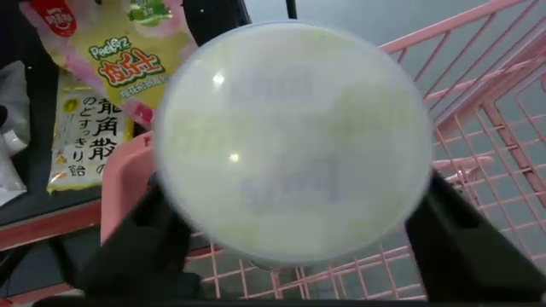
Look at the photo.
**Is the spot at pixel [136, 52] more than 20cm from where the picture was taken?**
Yes

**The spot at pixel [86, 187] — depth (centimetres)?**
Around 41cm

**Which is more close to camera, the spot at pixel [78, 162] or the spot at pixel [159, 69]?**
The spot at pixel [159, 69]

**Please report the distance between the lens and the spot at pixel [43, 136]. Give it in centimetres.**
Around 46cm

